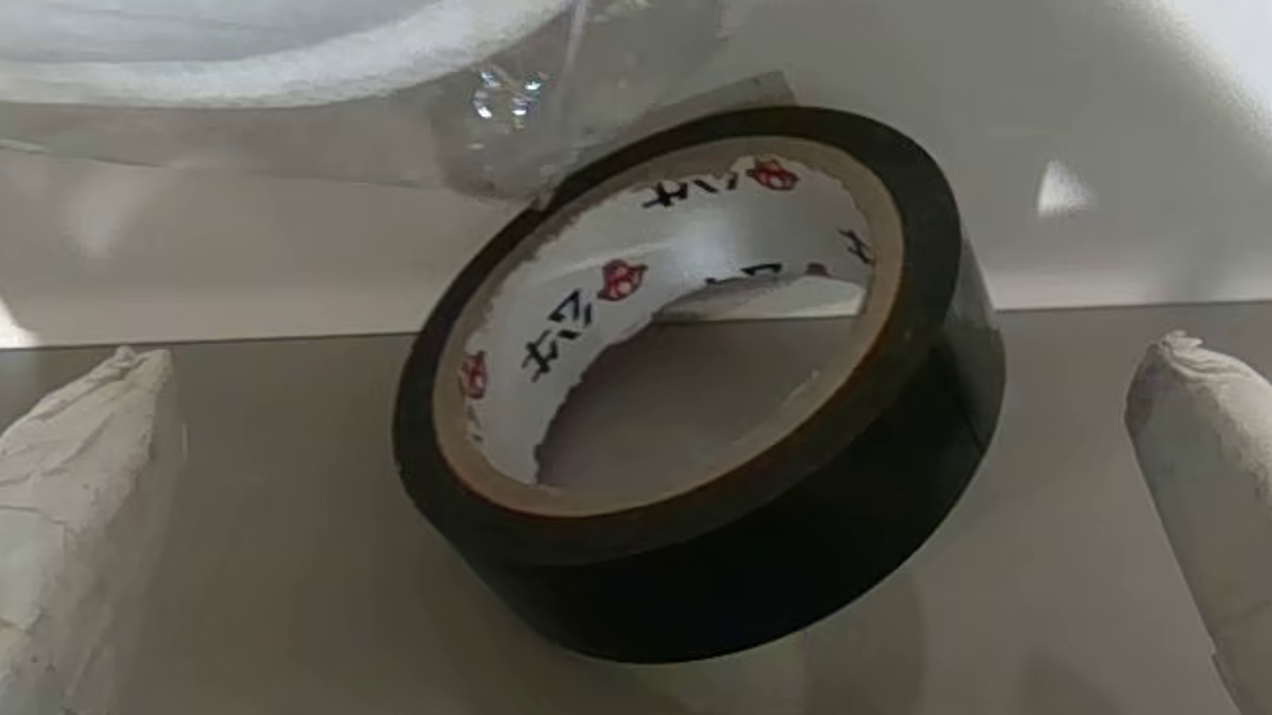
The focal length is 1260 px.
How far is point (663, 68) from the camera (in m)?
0.16
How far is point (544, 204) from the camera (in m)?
0.17
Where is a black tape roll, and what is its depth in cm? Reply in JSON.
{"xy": [663, 579], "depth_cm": 12.9}
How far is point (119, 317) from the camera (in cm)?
19.9
